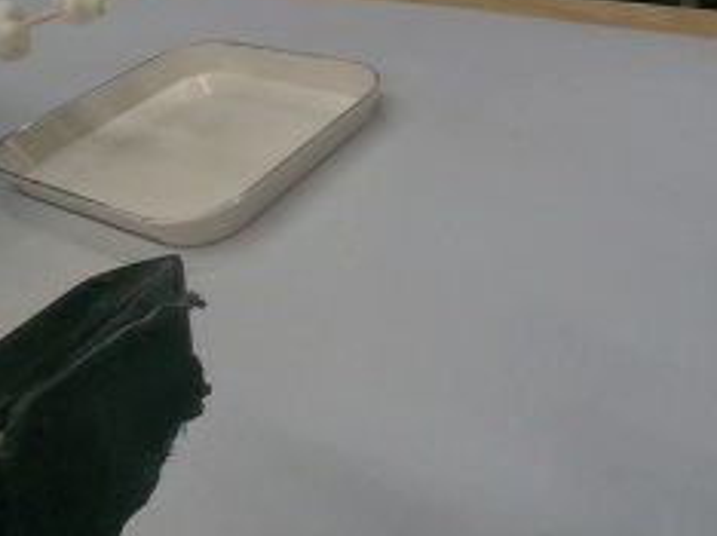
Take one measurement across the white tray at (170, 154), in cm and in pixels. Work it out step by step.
Actual span ~ 15.6 cm
Edge pixels: (71, 209), (353, 61)
Span in pixels = sqrt((353 - 71)**2 + (209 - 61)**2) = 318 px
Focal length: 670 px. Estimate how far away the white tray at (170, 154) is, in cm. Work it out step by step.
Distance = focal length * actual span / span in pixels = 670 * 15.6 / 318 = 32.9 cm
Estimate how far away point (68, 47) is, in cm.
46.5
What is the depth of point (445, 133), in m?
0.33
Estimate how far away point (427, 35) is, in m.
0.43
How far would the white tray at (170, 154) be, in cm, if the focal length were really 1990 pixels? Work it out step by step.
Distance = focal length * actual span / span in pixels = 1990 * 15.6 / 318 = 97.6 cm
